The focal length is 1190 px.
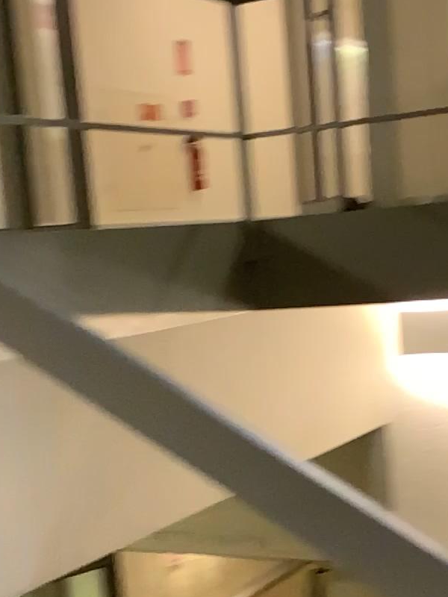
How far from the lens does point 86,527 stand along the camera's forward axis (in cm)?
419

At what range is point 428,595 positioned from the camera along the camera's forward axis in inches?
51.4

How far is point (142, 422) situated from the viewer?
139cm

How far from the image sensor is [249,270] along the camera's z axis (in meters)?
4.35

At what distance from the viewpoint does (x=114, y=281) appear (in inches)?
146

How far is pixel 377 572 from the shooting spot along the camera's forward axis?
1311mm
